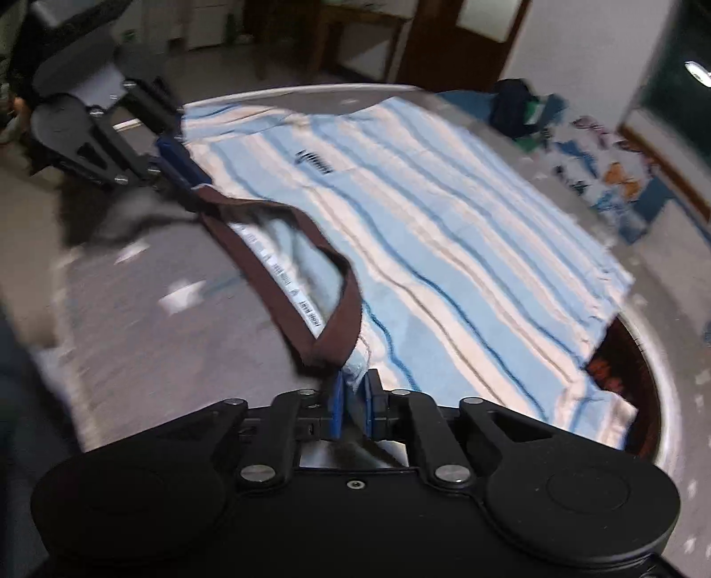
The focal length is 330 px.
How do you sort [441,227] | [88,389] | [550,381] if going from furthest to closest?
[441,227]
[550,381]
[88,389]

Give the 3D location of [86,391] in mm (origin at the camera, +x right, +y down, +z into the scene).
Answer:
(-161, 56, 145)

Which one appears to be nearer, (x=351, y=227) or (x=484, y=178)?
(x=351, y=227)

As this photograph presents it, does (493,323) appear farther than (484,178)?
No

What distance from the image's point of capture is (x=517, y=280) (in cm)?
27.4

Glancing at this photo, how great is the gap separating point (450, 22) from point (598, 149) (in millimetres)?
1614

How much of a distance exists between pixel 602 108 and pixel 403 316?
200.4 centimetres

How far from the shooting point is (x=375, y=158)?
343 millimetres

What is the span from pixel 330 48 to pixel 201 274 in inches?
129.35

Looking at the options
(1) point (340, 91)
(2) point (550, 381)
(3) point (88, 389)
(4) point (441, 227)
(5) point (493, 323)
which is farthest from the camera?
(1) point (340, 91)

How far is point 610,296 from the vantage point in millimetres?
311

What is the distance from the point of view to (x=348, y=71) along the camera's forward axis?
2.517m

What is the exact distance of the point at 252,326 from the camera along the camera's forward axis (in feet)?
0.656

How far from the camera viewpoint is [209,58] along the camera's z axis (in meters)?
2.677

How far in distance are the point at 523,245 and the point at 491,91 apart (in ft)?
6.563

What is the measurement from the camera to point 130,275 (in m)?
0.200

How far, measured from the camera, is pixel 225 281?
216 mm

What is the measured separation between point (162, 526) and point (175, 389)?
145mm

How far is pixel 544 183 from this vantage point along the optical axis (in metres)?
0.456

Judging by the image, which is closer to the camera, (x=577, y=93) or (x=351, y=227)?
(x=351, y=227)

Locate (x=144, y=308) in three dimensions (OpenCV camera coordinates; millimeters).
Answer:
(-139, 7, 188)

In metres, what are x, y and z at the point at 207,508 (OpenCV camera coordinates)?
(-0.026, 0.036, 0.045)

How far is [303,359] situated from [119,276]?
0.150 meters
